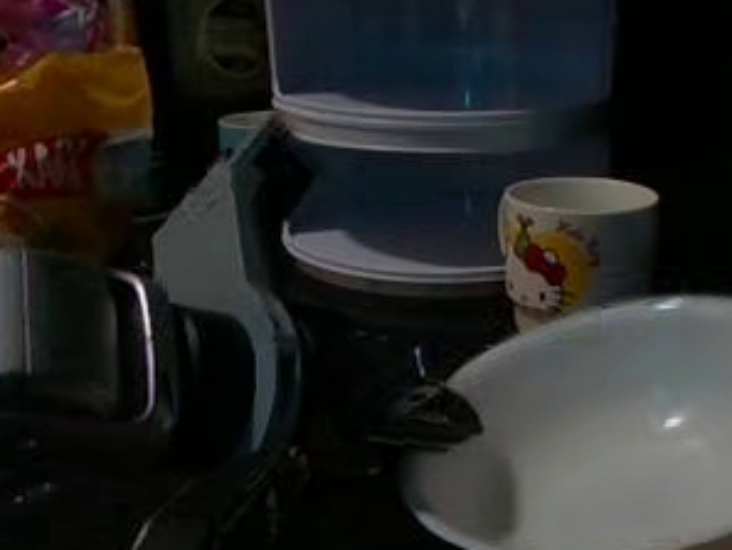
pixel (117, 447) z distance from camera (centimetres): 24.5
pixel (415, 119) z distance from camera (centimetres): 60.7
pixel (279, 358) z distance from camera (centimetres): 26.3
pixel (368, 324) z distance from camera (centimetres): 59.6
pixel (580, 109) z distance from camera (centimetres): 61.6
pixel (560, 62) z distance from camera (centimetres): 63.4
